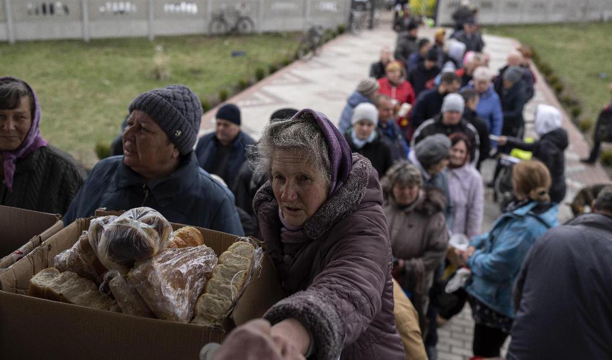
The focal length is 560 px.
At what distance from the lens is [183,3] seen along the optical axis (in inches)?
869

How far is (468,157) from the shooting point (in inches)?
232

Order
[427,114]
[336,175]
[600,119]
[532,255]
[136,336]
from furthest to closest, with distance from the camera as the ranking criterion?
[600,119] > [427,114] > [532,255] > [336,175] > [136,336]

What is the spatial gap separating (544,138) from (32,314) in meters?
7.18

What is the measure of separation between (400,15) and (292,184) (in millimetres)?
23357

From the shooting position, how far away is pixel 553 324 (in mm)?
3084

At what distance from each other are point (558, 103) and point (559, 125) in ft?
32.7

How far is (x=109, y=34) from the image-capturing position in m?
20.4

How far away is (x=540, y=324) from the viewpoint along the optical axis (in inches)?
124

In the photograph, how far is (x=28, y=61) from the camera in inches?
623

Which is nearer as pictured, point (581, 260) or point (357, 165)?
point (357, 165)

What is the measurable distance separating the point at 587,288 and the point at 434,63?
27.0 feet

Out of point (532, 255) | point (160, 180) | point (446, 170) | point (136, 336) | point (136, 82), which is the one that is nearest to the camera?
point (136, 336)

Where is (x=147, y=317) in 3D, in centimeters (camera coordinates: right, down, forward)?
(-40, 35, 143)

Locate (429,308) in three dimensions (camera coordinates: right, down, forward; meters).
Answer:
(1.14, 1.19, 5.20)

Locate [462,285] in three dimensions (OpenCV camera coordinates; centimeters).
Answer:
(131, 88, 470)

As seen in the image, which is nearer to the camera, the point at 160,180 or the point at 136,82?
the point at 160,180

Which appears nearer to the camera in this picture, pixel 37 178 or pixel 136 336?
pixel 136 336

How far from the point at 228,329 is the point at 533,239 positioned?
11.1ft

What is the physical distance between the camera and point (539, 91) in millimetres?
17516

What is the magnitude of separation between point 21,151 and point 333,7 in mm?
25089

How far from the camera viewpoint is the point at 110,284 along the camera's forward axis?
149cm

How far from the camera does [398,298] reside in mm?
2486
